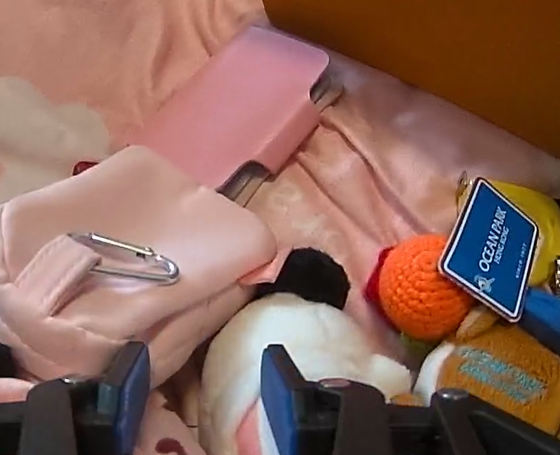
**Question:** Compute the norm of the vector from the point at column 130, row 391 to the point at column 229, row 352.
(A) 3.3 inches (B) 1.5 inches
**Answer:** (A) 3.3 inches

**Question:** Depth comparison between the point at column 229, row 352 and the point at column 361, row 151: which is farther?
(A) the point at column 361, row 151 (B) the point at column 229, row 352
**Answer:** (A) the point at column 361, row 151

**Question:** The point at column 376, row 403 closer than the point at column 525, row 85?
(A) No (B) Yes
**Answer:** (B) Yes

**Question:** If you measured straight from the point at column 259, row 167 to the point at column 525, row 85 with a ruler, what would you get?
(A) 7.7 inches (B) 5.3 inches (C) 3.7 inches (D) 2.6 inches
**Answer:** (B) 5.3 inches

**Question:** How far is the point at column 130, row 391 from where the picture was taken?
(A) 4.0 inches (B) 2.4 inches (C) 1.4 inches
**Answer:** (A) 4.0 inches

**Question:** Report the depth value at the point at column 145, row 76.
(A) 5.3 inches (B) 11.6 inches
**Answer:** (B) 11.6 inches

**Question:** How far is the point at column 259, row 167 from me, looking through this camera?
(A) 5.8 inches (B) 3.2 inches (C) 10.4 inches
**Answer:** (C) 10.4 inches

